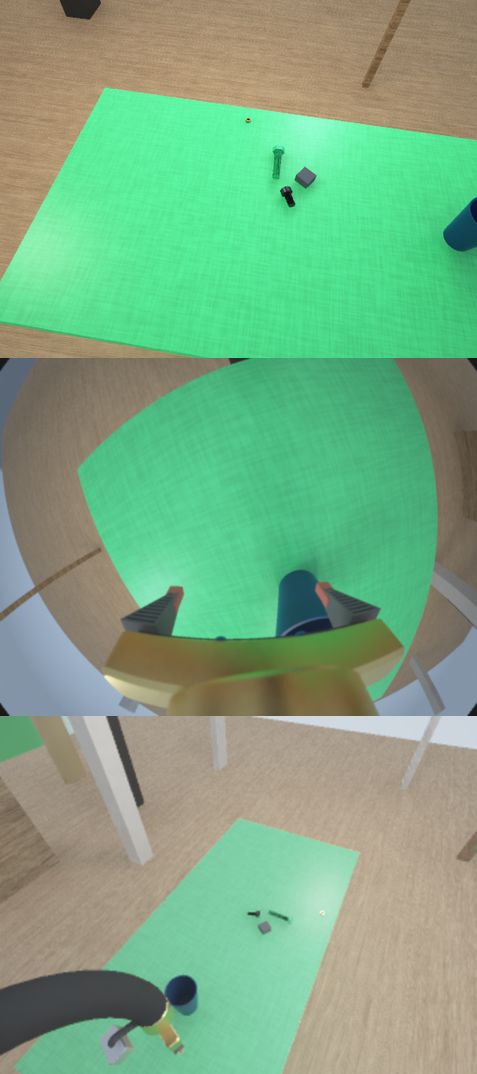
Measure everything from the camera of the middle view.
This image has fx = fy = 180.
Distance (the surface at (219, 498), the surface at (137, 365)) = 147.7 cm
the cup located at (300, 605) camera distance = 15.8 cm
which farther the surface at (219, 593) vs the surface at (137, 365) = The surface at (137, 365)
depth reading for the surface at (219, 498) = 21.5 cm
